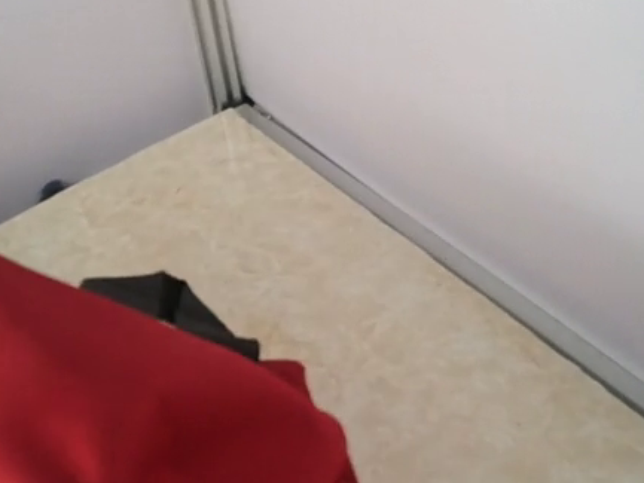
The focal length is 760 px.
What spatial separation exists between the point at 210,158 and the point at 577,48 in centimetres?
43.3

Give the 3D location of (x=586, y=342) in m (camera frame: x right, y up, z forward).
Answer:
(0.208, -0.079, 0.575)

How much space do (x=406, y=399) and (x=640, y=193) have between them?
21.9 centimetres

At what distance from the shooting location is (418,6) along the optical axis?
0.554m

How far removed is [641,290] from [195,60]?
0.563m

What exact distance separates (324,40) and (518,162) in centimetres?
23.2

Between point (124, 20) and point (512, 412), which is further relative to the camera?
point (124, 20)

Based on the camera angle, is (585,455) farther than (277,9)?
No

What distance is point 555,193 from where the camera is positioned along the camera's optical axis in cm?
53.5

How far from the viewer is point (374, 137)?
2.287ft

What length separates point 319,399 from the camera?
555 mm

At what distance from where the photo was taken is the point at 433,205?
0.672 metres

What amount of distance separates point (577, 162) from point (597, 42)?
9.3cm

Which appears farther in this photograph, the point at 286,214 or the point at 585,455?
the point at 286,214

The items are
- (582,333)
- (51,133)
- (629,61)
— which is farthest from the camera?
(51,133)

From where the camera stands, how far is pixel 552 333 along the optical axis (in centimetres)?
59.1

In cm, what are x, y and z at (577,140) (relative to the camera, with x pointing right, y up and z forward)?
(17.1, 6.7, 49.1)

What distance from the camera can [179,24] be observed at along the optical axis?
816mm

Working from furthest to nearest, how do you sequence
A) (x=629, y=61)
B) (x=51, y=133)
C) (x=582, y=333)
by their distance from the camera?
(x=51, y=133), (x=582, y=333), (x=629, y=61)

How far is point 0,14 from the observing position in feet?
2.236

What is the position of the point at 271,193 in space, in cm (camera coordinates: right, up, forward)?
(-4.9, 4.6, 73.2)

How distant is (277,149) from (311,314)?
0.759ft

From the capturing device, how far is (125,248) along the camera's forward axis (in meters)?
0.693
